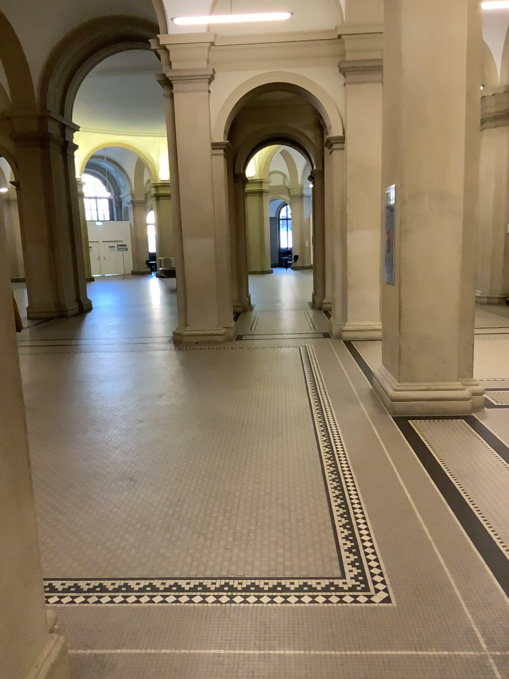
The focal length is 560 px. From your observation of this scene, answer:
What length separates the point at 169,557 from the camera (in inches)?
115

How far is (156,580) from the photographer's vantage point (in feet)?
8.91

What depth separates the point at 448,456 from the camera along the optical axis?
409 centimetres

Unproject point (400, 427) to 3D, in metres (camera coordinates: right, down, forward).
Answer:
(1.24, 0.80, 4.76)

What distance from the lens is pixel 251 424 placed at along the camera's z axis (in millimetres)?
4953

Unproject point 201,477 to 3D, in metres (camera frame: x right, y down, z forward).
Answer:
(-0.36, 1.01, 3.91)

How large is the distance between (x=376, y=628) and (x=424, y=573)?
19.0 inches

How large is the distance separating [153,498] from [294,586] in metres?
1.27

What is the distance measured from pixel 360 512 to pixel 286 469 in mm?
787

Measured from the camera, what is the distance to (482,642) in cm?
225

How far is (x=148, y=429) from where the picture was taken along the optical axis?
4.89m

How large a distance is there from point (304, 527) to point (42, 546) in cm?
143

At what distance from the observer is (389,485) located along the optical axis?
12.0 feet

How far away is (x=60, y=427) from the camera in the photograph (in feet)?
16.4

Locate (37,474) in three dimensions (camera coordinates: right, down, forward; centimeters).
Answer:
(-153, 101, 399)

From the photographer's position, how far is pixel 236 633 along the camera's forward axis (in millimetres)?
2338

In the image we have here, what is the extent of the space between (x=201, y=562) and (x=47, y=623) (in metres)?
0.96
